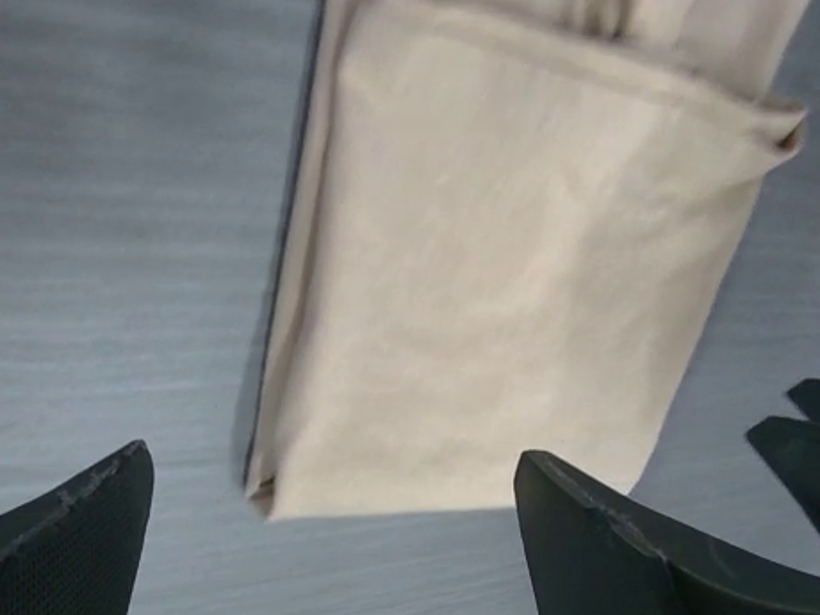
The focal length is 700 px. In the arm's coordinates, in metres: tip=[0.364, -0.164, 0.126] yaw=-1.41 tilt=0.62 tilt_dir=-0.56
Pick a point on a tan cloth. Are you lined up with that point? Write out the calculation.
Tan cloth: pixel (544, 139)
Where the gripper would land if it went straight down: (202, 301)
Offset right in the picture: about 0.125 m
Offset up in the picture: about 0.051 m
Picture right, in the arm's axes = (cos(yaw), sin(yaw)) = (cos(-1.41), sin(-1.41)) = (0.160, -0.987)
Picture up, in the arm's axes = (-sin(yaw), cos(yaw)) = (0.987, 0.160)
Move = offset right * picture right + offset up * picture up = 0.125 * (0.160, -0.987) + 0.051 * (0.987, 0.160) = (0.070, -0.115) m
New position = tip + move = (0.364, -0.164) + (0.070, -0.115) = (0.434, -0.279) m
Length of the move = sqrt(0.070^2 + (-0.115)^2) = 0.135 m
Lined up (within 0.02 m)? 0.135 >= 0.02, so no
